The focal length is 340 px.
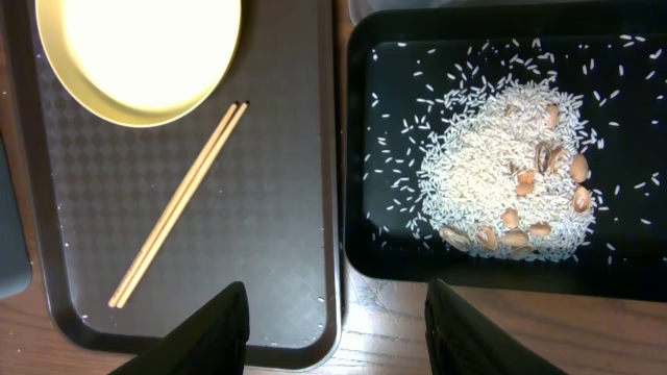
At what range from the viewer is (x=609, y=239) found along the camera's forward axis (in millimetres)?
253

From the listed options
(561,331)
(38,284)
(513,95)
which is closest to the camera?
(513,95)

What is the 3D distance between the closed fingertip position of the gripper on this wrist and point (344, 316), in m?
0.22

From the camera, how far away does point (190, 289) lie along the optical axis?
1.059 feet

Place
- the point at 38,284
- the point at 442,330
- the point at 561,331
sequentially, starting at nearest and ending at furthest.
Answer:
the point at 442,330 < the point at 561,331 < the point at 38,284

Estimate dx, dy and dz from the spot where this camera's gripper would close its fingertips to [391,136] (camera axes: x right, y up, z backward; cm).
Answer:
(4.9, 7.4, -17.5)

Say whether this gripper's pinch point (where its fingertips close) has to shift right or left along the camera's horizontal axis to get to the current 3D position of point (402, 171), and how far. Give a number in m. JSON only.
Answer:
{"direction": "right", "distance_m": 0.058}

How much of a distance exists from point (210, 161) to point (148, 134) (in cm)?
6.5

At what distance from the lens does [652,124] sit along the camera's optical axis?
0.775ft

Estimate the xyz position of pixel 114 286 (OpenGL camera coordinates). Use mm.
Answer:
(-218, -102, -338)

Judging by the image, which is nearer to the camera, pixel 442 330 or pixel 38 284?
pixel 442 330

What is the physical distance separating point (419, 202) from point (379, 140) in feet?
0.20

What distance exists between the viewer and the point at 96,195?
32.6 centimetres

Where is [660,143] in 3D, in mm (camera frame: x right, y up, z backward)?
(233, 30, -237)

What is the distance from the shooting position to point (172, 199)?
311 millimetres

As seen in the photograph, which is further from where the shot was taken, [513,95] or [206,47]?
[206,47]

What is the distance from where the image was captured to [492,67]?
249 mm

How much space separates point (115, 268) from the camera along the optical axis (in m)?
0.33

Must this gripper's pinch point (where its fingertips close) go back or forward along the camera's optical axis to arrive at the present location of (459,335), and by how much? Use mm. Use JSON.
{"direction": "back", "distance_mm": 25}

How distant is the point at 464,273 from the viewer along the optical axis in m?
0.26

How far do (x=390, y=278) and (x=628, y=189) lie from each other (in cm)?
18.7

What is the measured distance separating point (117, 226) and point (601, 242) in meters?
0.42

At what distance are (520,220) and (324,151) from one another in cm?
16.2

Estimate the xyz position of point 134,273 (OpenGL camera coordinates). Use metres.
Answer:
(-0.192, -0.086, -0.331)

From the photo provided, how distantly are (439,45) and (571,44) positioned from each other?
0.298 ft

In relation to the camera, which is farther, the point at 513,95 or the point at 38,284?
the point at 38,284

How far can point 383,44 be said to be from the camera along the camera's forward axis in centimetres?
26.0
